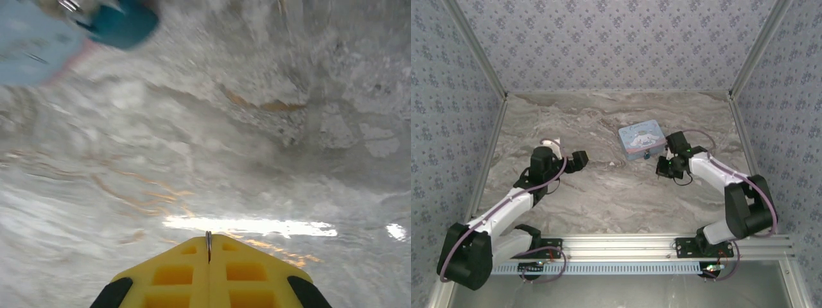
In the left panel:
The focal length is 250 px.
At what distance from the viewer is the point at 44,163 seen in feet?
0.58

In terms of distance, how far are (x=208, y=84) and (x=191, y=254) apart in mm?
79

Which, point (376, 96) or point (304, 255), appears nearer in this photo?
point (376, 96)

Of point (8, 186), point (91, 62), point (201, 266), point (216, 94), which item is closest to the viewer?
point (201, 266)

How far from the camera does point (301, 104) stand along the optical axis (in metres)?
0.11

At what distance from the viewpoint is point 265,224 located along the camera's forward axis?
0.421 feet

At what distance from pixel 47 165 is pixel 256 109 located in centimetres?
15.3

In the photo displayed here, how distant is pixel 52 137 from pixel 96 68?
0.06 m

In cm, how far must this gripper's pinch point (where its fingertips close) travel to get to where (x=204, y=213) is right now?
4.7

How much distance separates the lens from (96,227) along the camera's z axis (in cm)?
17.4

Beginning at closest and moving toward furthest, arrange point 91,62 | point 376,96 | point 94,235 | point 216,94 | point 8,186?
point 376,96, point 216,94, point 91,62, point 94,235, point 8,186

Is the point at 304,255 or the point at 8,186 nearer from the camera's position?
the point at 304,255

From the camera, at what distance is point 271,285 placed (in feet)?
0.20

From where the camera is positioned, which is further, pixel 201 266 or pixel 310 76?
pixel 310 76

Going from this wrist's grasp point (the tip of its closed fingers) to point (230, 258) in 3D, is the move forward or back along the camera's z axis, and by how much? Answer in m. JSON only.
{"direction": "back", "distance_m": 0.020}

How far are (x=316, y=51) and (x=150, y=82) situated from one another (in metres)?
0.08

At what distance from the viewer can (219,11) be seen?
112mm

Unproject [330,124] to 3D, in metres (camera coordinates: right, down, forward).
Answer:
(0.053, -0.012, 0.107)

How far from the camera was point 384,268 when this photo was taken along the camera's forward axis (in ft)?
0.37

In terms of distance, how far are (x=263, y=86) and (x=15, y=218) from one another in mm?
224

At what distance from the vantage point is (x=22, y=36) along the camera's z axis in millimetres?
100

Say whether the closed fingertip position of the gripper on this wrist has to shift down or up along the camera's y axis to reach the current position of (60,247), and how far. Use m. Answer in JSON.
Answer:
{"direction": "down", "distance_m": 0.039}

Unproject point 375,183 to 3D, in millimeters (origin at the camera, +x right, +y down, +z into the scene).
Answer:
(72, 13, 106)

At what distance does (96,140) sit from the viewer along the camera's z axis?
0.16m

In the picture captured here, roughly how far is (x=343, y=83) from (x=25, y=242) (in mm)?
258

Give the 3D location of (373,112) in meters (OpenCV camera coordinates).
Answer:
(0.067, -0.017, 0.100)

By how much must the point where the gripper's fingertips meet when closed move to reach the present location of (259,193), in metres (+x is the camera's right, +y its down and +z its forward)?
(0.025, -0.016, 0.032)
